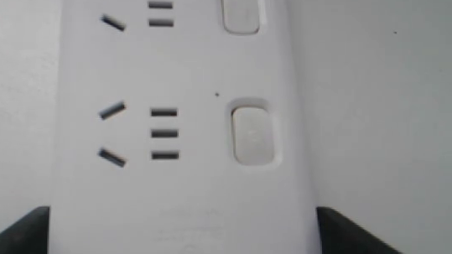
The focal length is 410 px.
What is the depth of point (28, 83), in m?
0.144
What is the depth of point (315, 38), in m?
0.163
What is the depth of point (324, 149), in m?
0.148
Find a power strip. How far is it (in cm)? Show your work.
Pixel: (184, 231)
Endpoints: (56, 148), (303, 148)
Span in pixels = 303 - 56 = 247 px
Physical span ≈ 6.7 cm
Distance = focal length * physical span / span in pixels = 410 * 6.7 / 247 = 11.1 cm
